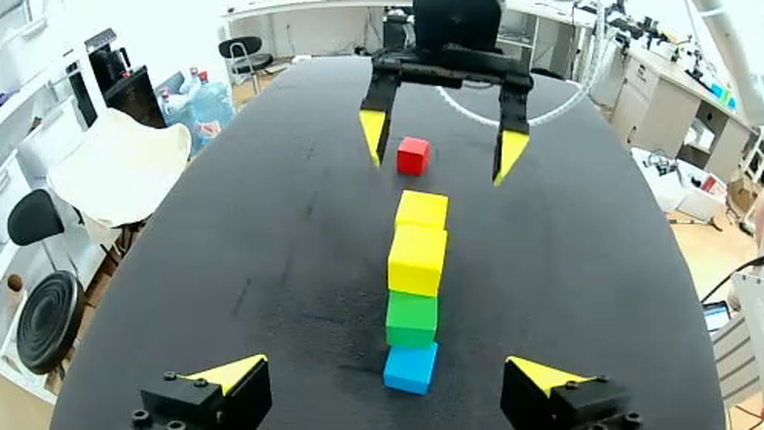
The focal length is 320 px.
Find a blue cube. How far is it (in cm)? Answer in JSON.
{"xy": [408, 367], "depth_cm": 19.6}
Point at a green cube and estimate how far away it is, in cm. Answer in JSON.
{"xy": [411, 314], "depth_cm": 19.0}
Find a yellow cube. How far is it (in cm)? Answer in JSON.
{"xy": [416, 260], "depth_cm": 18.1}
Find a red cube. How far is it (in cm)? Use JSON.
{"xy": [416, 151], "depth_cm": 35.0}
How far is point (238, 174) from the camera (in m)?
0.38
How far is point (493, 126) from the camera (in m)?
0.45
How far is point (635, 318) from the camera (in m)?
0.24
